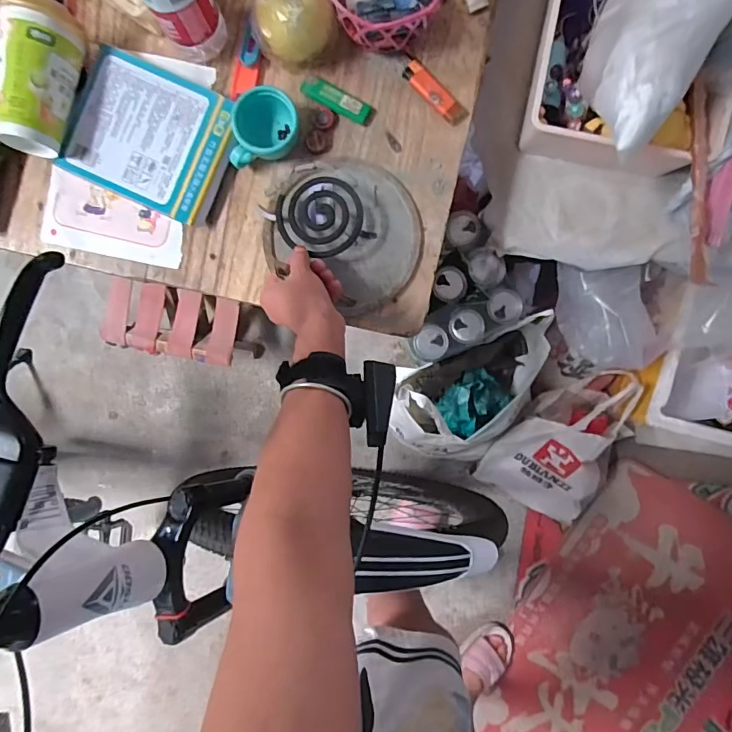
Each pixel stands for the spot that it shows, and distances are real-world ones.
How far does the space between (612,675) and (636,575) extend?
23.5cm

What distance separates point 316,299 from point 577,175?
17.61 inches

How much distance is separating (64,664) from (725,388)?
5.005 feet

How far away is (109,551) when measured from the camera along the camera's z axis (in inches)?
17.39

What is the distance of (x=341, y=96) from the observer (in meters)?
0.532

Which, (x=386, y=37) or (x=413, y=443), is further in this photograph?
(x=413, y=443)

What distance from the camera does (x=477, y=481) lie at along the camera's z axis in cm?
107.2

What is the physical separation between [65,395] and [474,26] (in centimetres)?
105.0

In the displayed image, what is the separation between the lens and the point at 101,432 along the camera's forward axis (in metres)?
1.077

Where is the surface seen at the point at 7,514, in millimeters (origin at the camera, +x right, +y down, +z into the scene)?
(-166, 69, 222)

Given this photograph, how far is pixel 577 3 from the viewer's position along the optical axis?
0.613 meters

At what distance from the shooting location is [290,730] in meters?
0.163

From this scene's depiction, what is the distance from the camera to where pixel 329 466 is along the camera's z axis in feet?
1.019

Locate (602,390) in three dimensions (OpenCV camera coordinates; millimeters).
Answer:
(471, 49, 953)

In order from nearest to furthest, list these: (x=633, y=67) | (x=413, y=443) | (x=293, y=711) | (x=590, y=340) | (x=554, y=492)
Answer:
(x=293, y=711) < (x=633, y=67) < (x=590, y=340) < (x=413, y=443) < (x=554, y=492)

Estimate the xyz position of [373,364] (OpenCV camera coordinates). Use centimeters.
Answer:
(0.7, -0.1, 41.8)

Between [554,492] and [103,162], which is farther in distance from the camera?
[554,492]

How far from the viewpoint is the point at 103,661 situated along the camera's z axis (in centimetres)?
111.8

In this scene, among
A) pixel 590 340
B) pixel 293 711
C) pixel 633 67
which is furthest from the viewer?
pixel 590 340

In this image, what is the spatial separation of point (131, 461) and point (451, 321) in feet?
2.607

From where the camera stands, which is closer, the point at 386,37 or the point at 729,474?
the point at 386,37

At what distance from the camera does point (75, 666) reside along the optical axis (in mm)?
1096

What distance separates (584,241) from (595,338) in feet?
0.584
